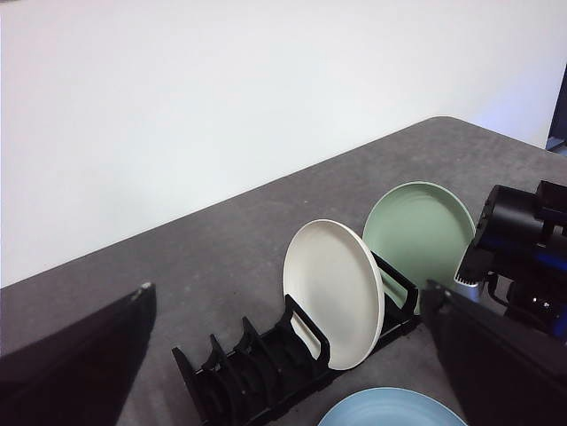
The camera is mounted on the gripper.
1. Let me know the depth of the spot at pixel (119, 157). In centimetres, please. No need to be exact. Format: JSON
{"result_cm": 79}
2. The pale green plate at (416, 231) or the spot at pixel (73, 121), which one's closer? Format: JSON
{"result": "pale green plate at (416, 231)"}
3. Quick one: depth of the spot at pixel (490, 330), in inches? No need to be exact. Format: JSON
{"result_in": 4}
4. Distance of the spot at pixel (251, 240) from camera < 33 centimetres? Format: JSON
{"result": false}
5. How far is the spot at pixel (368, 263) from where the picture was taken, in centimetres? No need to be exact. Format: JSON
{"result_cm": 48}
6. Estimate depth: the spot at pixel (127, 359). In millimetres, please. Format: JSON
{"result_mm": 111}
